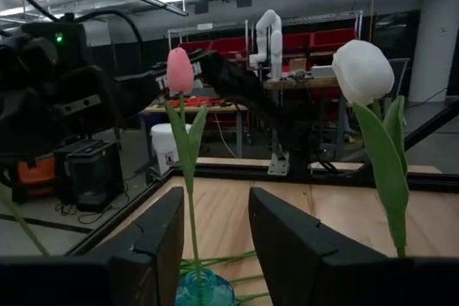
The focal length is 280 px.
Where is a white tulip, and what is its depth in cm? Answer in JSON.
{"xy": [362, 71], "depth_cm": 18.1}
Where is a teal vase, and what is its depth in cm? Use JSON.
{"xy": [202, 287], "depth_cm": 29.7}
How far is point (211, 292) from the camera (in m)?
0.296
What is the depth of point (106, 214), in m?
2.412
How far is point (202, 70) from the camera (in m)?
0.495
